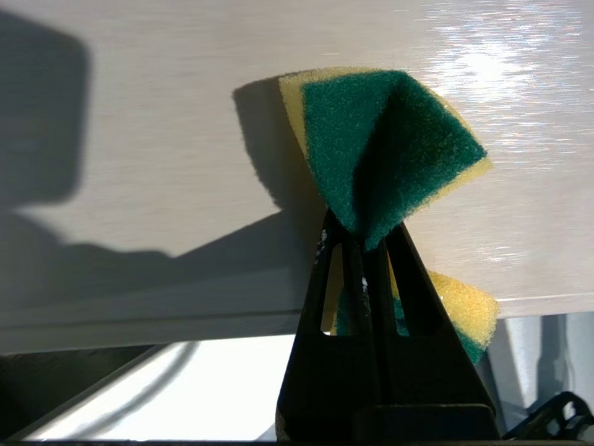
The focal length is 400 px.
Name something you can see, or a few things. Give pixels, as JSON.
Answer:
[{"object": "board", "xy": [114, 154]}, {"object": "sponge", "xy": [387, 143]}]

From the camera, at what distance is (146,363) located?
0.706 feet

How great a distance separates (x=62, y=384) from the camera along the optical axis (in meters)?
0.201

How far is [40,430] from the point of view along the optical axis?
190mm

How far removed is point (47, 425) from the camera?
0.634 feet

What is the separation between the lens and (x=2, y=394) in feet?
0.615
